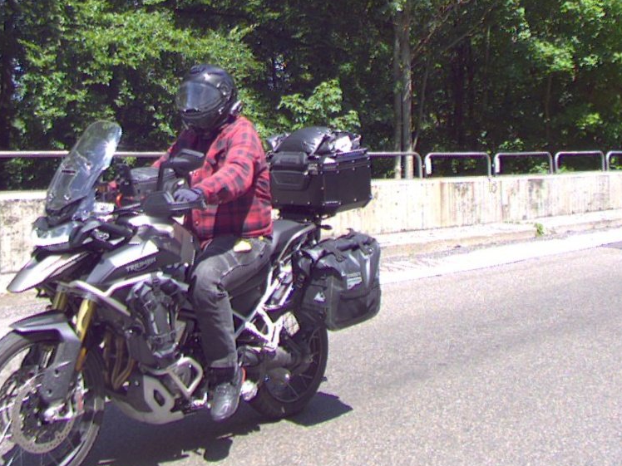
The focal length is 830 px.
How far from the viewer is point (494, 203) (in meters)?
14.1

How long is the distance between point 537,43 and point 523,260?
42.5ft

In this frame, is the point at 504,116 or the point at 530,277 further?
the point at 504,116

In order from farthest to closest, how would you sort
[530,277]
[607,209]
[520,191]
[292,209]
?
[607,209], [520,191], [530,277], [292,209]

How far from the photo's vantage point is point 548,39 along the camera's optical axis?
2250 centimetres

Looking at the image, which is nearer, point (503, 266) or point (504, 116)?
point (503, 266)

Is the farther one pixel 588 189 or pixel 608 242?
pixel 588 189

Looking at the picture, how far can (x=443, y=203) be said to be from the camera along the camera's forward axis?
12953mm

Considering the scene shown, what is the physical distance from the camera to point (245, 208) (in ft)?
13.6

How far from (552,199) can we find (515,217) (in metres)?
1.54

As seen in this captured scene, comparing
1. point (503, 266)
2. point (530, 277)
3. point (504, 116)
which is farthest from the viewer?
point (504, 116)

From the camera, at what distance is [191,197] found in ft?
11.8

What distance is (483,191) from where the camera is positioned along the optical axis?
45.4 ft

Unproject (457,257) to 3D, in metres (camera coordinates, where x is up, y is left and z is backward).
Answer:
(-0.24, -1.74, -10.83)

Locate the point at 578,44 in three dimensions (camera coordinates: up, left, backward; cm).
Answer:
(478, -675, -2254)

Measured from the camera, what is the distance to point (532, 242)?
12.4 meters

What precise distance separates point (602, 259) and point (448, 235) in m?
1.84

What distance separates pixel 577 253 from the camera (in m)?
11.4

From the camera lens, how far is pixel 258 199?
414 centimetres

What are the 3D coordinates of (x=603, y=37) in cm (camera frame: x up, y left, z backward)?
(496, -742, -2272)

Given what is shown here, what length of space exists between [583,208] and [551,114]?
1001 cm

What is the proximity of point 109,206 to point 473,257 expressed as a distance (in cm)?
779

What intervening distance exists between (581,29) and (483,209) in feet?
37.9
